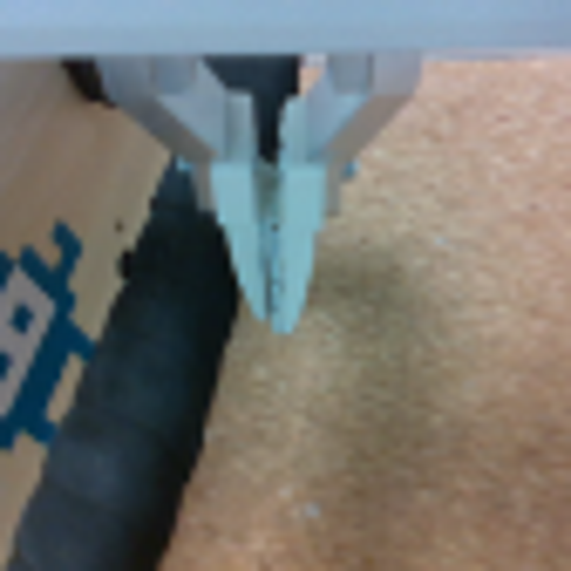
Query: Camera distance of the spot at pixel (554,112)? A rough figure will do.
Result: about 15 inches
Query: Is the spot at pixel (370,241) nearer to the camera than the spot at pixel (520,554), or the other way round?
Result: the spot at pixel (520,554)
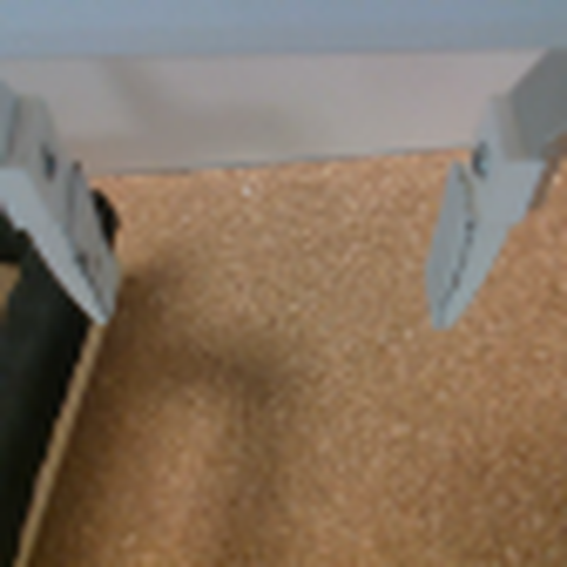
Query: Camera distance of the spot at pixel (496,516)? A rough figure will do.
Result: about 13 inches
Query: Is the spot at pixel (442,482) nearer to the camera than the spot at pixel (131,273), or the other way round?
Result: the spot at pixel (442,482)
